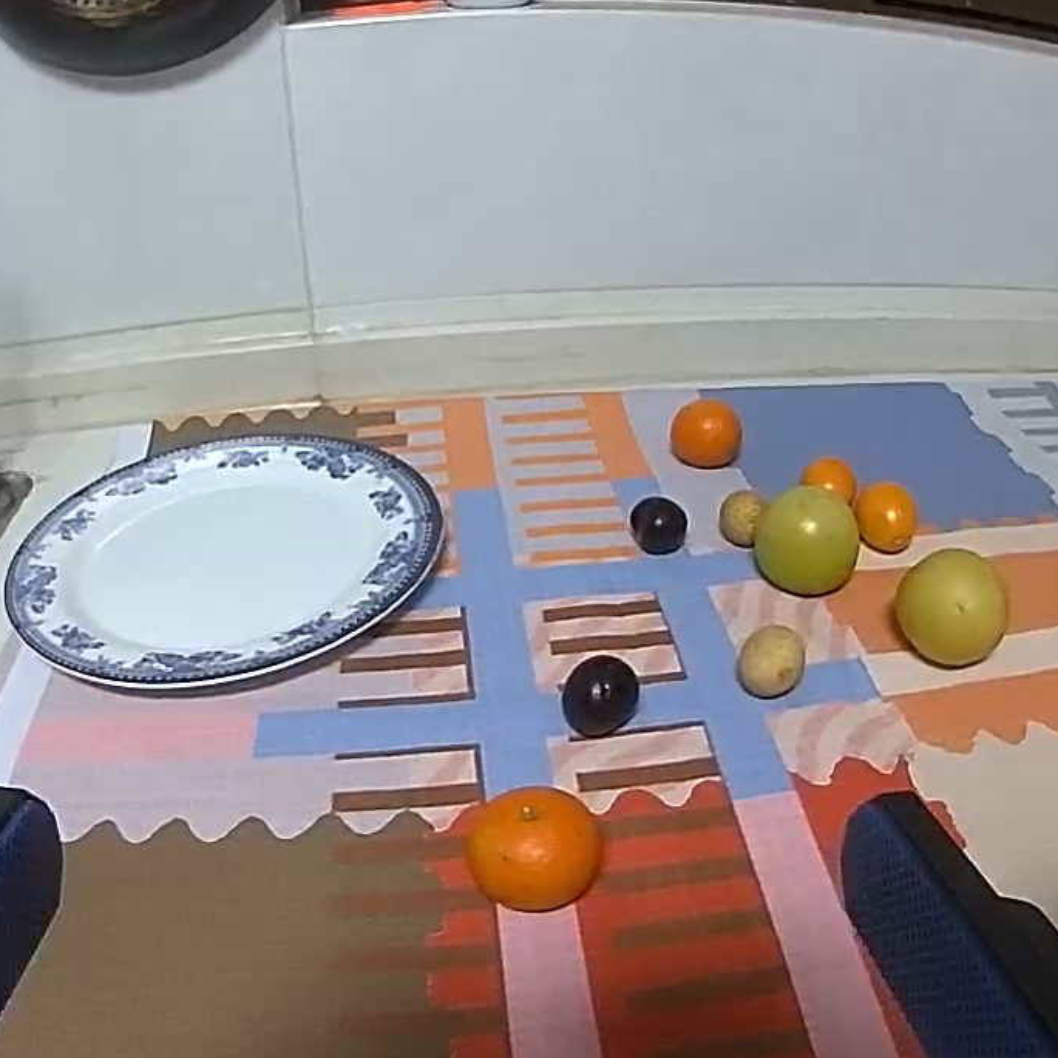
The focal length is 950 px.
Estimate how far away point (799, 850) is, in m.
0.294
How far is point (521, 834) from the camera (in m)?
0.278
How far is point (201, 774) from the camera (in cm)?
34.1
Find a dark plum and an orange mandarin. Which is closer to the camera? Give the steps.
Dark plum: at (598, 694), depth ≈ 34.1 cm
Orange mandarin: at (535, 845), depth ≈ 27.6 cm
Comparison: 27.6 < 34.1
Closer: orange mandarin
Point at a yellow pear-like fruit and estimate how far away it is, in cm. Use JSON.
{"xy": [952, 606], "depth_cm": 35.0}
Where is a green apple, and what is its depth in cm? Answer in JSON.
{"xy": [805, 539], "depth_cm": 39.9}
